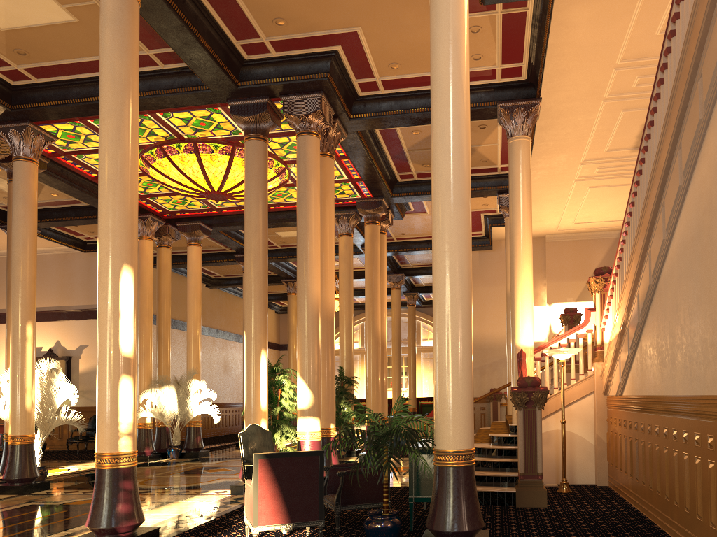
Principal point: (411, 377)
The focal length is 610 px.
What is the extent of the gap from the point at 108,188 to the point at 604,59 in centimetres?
719

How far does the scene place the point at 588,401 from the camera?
929 centimetres

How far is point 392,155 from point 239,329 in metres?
16.6

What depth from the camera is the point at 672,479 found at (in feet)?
18.8

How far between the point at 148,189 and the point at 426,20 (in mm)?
8401

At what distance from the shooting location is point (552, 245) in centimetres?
1884

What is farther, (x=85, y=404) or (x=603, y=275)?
(x=85, y=404)

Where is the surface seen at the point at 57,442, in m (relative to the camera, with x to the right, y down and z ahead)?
(-10.70, 2.04, 18.73)

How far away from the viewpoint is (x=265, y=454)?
5.38 metres

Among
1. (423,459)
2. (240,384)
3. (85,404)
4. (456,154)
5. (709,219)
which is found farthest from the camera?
(240,384)

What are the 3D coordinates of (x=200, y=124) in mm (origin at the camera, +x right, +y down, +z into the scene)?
(-3612, -4364, 10499)

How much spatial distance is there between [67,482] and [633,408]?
31.5ft

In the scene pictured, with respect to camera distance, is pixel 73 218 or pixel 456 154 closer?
pixel 456 154

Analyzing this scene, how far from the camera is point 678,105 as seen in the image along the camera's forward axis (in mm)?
5161

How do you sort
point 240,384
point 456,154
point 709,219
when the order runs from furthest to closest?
point 240,384 > point 456,154 > point 709,219

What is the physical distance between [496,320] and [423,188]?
666 cm

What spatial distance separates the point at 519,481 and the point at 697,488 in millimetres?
2790

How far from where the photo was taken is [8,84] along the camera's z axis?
906 cm

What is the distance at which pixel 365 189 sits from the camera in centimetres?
1394

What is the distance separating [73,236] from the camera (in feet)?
56.9

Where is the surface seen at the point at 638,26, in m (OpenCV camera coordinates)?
(3.07, -4.73, 8.20)

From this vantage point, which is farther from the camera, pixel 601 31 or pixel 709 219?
pixel 601 31

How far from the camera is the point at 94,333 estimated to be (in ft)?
61.3
